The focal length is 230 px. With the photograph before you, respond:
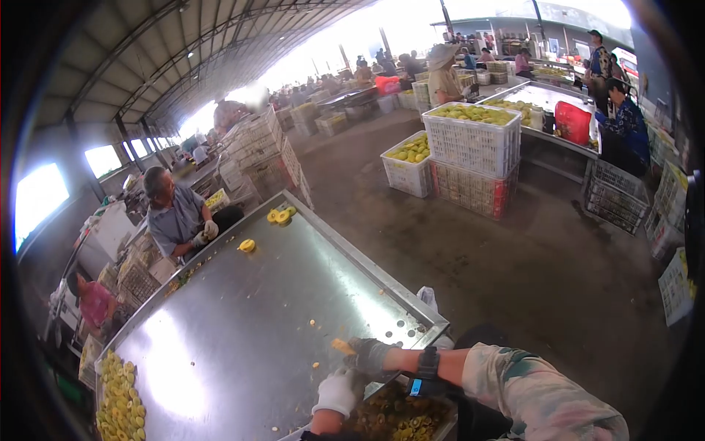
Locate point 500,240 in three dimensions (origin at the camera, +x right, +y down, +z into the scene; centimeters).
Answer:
(68.0, 6.0, 93.8)

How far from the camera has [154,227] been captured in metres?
0.892

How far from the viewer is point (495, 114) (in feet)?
2.794

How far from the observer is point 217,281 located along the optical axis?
0.823 m

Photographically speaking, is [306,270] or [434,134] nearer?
[306,270]

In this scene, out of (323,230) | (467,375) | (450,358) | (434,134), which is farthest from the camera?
(434,134)

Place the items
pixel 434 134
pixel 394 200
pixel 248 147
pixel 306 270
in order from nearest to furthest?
pixel 306 270 < pixel 434 134 < pixel 248 147 < pixel 394 200

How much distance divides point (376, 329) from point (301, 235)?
0.501 metres

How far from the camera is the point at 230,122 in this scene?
2126 millimetres

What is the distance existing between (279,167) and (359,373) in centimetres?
126.4

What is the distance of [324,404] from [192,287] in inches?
35.30

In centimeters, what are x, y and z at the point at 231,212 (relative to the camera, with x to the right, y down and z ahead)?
(-78.5, -9.5, 121.9)

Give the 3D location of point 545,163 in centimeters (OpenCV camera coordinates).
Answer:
(139.5, -48.4, 121.8)

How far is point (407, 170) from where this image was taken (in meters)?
1.363

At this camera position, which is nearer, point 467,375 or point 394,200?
point 467,375

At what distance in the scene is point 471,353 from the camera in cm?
30.8

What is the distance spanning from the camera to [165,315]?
2.368ft

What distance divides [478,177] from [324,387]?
1107mm

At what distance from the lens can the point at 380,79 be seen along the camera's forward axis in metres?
3.032

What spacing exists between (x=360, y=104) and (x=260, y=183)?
6.985ft

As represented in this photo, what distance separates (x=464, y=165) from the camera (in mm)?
1074

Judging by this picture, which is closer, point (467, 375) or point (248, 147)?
point (467, 375)

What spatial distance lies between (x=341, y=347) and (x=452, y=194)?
3.670 ft
